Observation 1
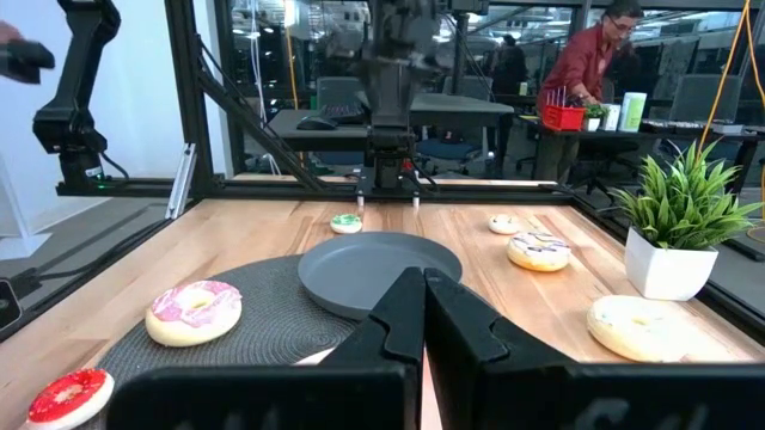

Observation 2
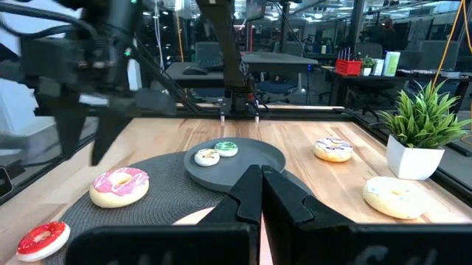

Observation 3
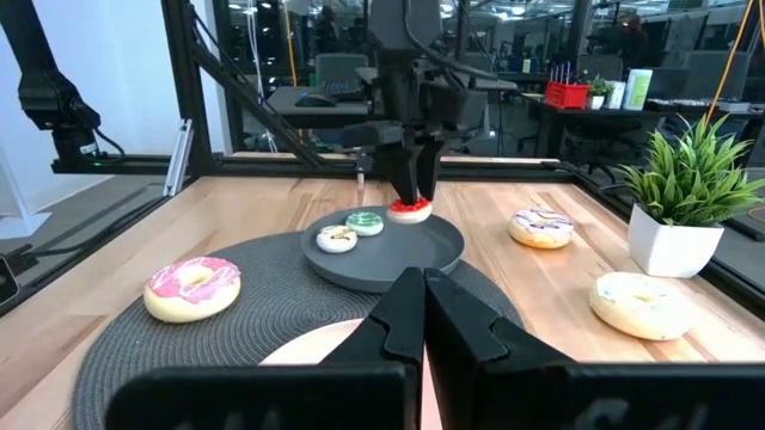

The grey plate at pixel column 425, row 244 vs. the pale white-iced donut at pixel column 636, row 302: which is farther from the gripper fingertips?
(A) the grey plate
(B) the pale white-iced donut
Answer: A
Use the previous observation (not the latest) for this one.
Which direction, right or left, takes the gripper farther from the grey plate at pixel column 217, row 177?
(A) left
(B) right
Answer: B
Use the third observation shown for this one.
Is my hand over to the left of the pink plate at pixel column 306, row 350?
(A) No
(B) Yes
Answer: A
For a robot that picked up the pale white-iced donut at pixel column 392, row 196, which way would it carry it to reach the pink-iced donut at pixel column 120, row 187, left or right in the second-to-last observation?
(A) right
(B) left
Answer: B
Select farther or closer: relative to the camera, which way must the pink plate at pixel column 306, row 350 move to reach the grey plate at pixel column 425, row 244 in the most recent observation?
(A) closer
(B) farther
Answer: B
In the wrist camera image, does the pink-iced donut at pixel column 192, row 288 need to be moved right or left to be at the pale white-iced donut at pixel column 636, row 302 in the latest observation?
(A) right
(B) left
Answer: A
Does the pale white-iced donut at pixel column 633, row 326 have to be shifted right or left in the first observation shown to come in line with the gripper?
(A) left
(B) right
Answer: A
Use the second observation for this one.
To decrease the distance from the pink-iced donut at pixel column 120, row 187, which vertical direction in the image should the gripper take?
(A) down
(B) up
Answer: A
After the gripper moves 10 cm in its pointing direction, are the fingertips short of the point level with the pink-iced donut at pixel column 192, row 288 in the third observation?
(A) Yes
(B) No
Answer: A
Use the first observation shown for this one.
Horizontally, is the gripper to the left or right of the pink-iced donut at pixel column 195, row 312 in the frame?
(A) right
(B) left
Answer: A
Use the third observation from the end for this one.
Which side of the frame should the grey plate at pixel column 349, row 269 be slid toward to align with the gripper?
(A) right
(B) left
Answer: A
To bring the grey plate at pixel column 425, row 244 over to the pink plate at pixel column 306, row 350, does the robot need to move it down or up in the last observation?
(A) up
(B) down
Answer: B
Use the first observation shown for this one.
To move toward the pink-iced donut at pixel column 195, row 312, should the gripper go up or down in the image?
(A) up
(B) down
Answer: B
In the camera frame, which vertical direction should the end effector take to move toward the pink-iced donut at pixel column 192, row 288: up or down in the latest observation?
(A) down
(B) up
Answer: A
